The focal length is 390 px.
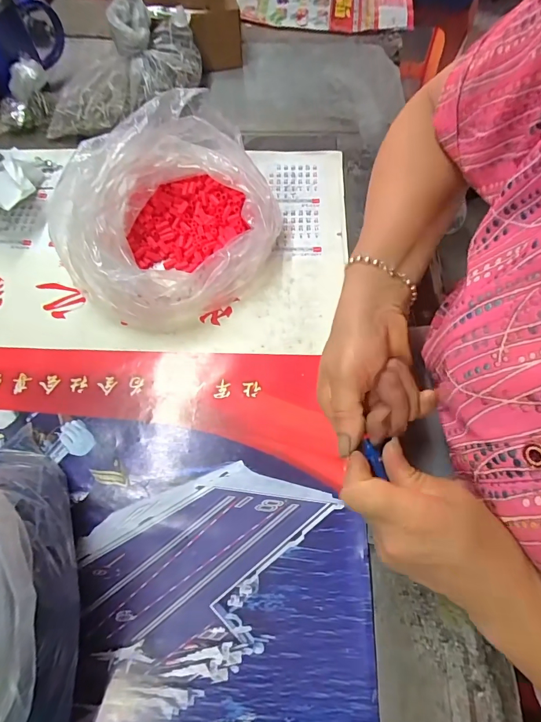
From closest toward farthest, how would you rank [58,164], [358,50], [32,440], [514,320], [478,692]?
1. [514,320]
2. [478,692]
3. [32,440]
4. [58,164]
5. [358,50]

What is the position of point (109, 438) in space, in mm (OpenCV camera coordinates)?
(-145, 70, 349)

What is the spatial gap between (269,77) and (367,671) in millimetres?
707

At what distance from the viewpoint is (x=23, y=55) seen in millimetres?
468

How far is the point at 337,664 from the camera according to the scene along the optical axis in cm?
28.2

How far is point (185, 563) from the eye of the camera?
30.8 cm

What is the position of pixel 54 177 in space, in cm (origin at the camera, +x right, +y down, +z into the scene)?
(-26.8, -22.9, 48.1)

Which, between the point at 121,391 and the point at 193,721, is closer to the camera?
the point at 193,721

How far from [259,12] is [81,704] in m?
0.900

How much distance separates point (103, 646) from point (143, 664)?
0.033 meters

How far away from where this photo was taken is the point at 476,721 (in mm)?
269

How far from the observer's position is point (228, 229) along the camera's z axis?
0.423 metres

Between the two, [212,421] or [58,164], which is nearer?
[212,421]

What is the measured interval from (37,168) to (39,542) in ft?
1.443

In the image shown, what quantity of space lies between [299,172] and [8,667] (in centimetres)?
50.2

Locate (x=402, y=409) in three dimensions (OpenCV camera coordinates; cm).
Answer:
(9.2, 3.4, 27.0)

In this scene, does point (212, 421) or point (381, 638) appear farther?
point (212, 421)

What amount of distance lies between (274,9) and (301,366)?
0.632m

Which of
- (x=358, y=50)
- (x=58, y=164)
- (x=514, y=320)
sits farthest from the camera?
(x=358, y=50)

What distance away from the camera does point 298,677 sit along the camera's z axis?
279 millimetres

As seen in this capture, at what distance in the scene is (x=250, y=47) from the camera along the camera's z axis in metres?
0.586

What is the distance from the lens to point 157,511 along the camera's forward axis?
32.4 centimetres

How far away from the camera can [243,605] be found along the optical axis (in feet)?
0.972
